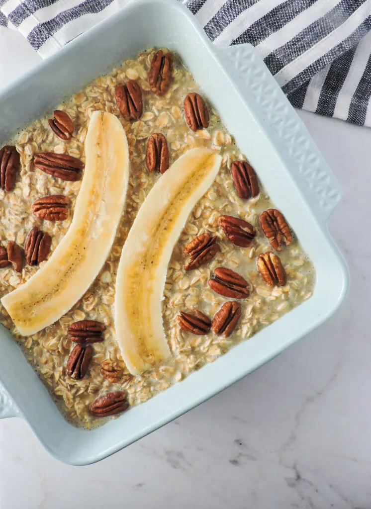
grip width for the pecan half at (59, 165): 16 mm
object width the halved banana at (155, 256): 31 mm
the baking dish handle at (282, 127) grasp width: 21 mm
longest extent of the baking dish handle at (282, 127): 120 mm
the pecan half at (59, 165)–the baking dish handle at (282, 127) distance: 152 mm
